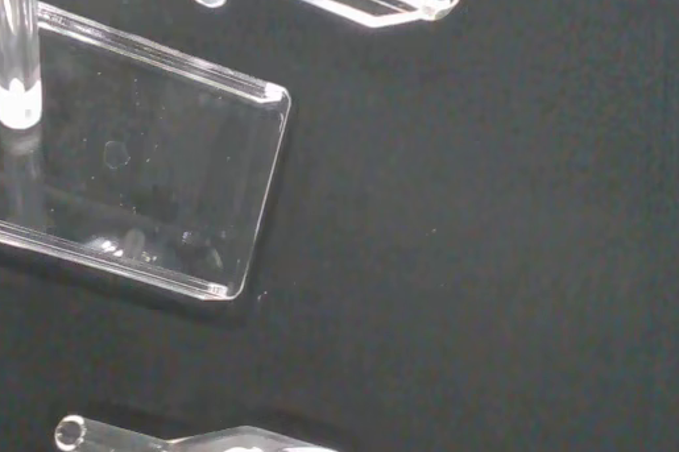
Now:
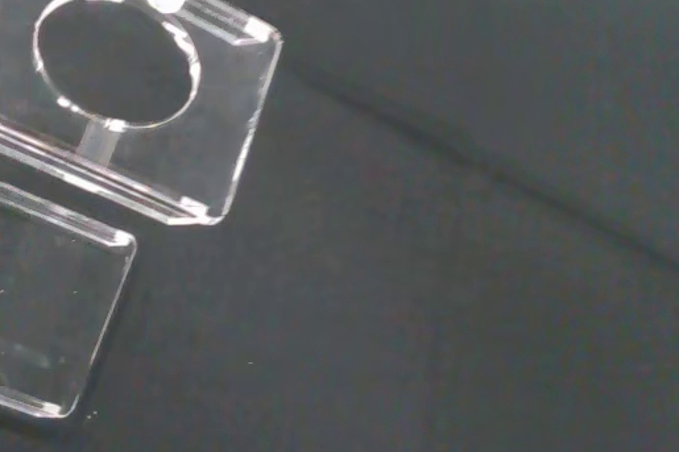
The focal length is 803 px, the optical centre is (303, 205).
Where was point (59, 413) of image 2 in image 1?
[227, 294]
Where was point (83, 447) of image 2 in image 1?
[257, 331]
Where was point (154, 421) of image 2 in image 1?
[332, 298]
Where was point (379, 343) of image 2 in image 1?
[586, 197]
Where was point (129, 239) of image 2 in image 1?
[282, 92]
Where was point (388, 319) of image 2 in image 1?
[595, 168]
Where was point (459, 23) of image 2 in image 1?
out of view
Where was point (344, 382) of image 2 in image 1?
[549, 245]
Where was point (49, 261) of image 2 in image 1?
[195, 123]
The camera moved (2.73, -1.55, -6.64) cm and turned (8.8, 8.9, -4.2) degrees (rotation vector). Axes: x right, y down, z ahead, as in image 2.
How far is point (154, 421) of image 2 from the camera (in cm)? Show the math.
Match in image 1: (332, 298)
Lens distortion: small
Without the rotation = (332, 298) rotated by (-8.8, -8.9, 4.2) degrees = (194, 425)
Parallax in x = 194 - 154 = 40 px
Pixels from centre = 194 - 303 = -109 px
Depth = (focal length * move right - pixels from centre * move ahead) / parallax = (803 * 2.73 - (-109) * (-6.64)) / 40 = (2192.19 - 723.76) / 40 = 1468.43 / 40 = 36.7 cm
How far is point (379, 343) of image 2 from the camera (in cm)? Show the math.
Match in image 1: (586, 197)
Lens distortion: small
Without the rotation = (586, 197) rotated by (-8.8, -8.9, 4.2) degrees = (450, 335)
Parallax in x = 450 - 379 = 71 px
Pixels from centre = 450 - 303 = 147 px
Depth = (focal length * move right - pixels from centre * move ahead) / parallax = (803 * 2.73 - 147 * (-6.64)) / 71 = (2192.19 - (-976.08)) / 71 = 3168.27 / 71 = 44.6 cm
